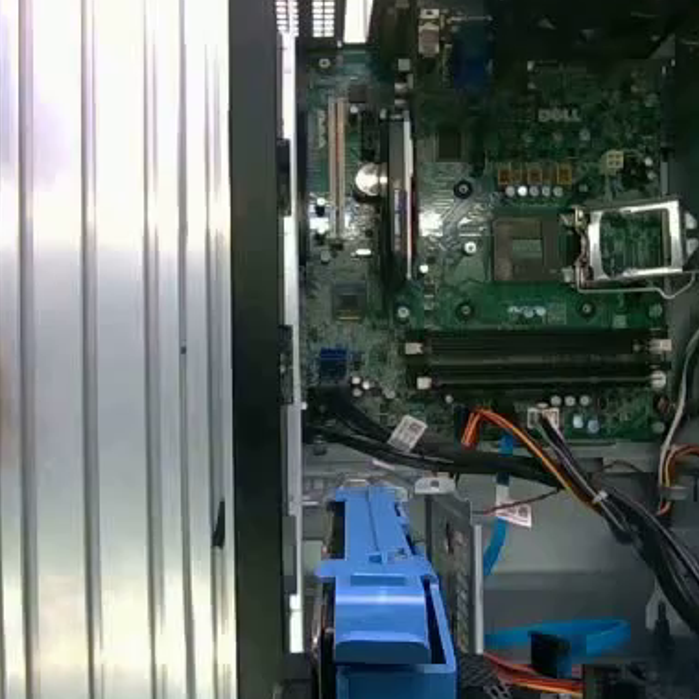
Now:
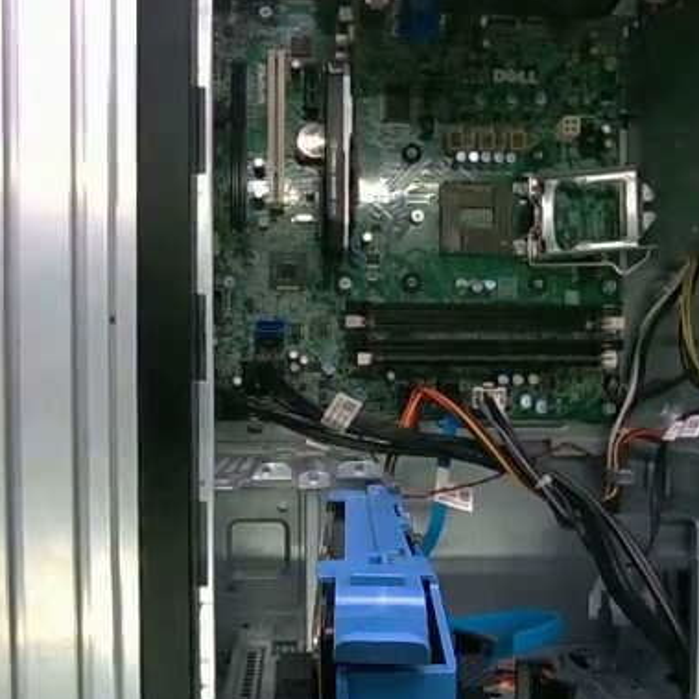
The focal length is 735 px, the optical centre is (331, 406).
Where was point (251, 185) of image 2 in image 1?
[314, 222]
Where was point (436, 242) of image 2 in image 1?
[488, 272]
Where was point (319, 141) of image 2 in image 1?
[377, 180]
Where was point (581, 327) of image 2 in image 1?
[629, 349]
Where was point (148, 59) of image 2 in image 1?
[239, 116]
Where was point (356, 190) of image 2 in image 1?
[417, 226]
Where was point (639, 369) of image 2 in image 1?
[686, 389]
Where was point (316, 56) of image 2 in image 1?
[372, 102]
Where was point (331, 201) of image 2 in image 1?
[394, 237]
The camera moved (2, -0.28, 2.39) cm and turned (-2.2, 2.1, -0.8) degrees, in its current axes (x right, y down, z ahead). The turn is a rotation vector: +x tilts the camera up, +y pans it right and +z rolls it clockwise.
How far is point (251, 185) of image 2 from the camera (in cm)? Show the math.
Match in image 1: (314, 222)
Lens distortion: small
Corrected for the turn = (314, 222) rotated by (2.2, -2.1, 0.8) degrees = (289, 191)
Parallax in x = 289 - 251 = 38 px
Pixels from centre = 289 - 331 = -42 px
Depth = (focal length * move right - pixels from centre * move ahead) / parallax = (735 * 2 - (-42) * 2.39) / 38 = (1470 - (-100.38)) / 38 = 1570.38 / 38 = 41.3 cm
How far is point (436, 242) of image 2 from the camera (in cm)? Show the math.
Match in image 1: (488, 272)
Lens distortion: small
Corrected for the turn = (488, 272) rotated by (2.2, -2.1, 0.8) degrees = (463, 246)
Parallax in x = 463 - 436 = 27 px
Pixels from centre = 463 - 331 = 132 px
Depth = (focal length * move right - pixels from centre * move ahead) / parallax = (735 * 2 - 132 * 2.39) / 27 = (1470 - 315.48) / 27 = 1154.52 / 27 = 42.8 cm
